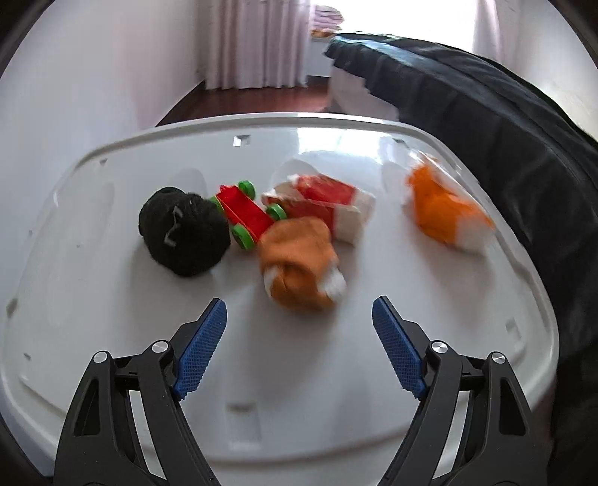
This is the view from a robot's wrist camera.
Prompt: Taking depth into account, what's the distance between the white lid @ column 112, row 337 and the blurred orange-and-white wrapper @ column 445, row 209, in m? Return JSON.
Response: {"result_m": 0.282}

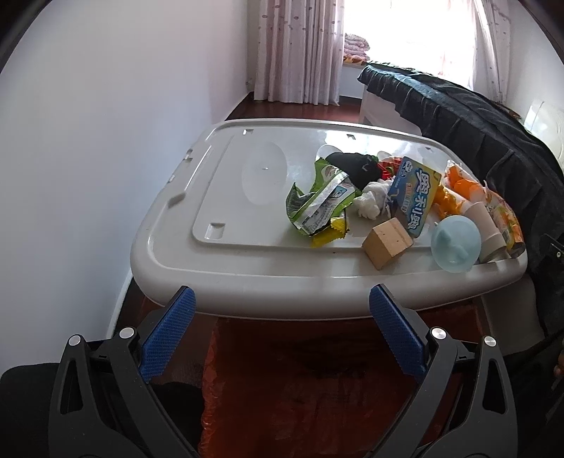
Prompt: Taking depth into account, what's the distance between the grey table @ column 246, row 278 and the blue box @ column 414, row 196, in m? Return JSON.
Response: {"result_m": 0.197}

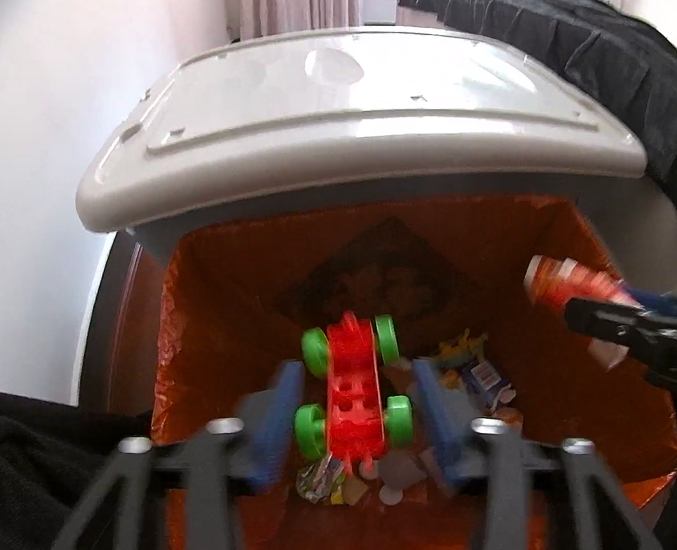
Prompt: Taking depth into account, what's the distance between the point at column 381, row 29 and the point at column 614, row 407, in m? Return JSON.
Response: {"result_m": 0.657}

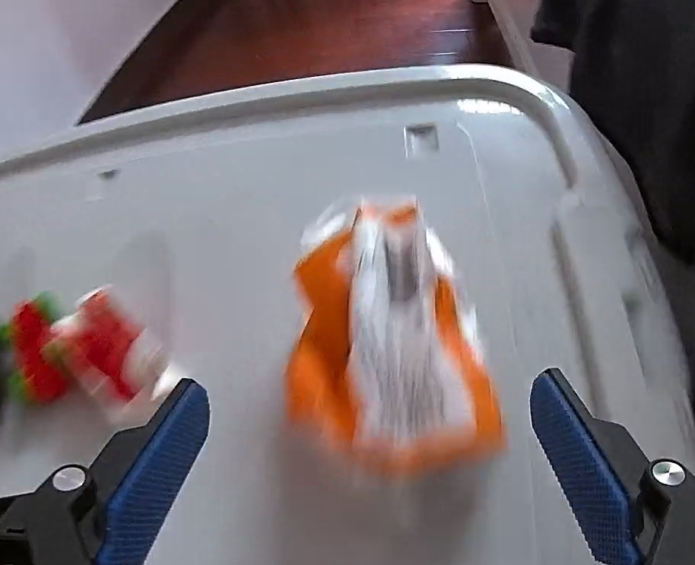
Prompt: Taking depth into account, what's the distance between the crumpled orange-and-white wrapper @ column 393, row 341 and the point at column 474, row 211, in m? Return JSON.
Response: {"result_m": 0.107}

